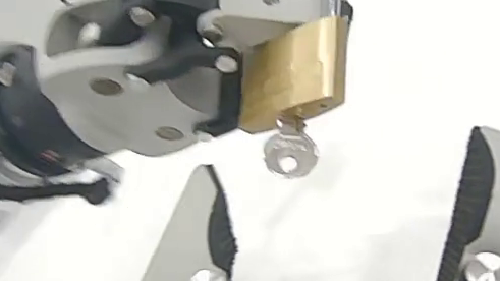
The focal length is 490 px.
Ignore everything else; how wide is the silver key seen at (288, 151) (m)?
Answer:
0.022 metres
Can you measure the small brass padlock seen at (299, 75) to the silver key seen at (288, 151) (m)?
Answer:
0.034 metres
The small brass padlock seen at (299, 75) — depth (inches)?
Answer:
6.8 inches
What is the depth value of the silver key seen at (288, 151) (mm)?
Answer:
194 millimetres
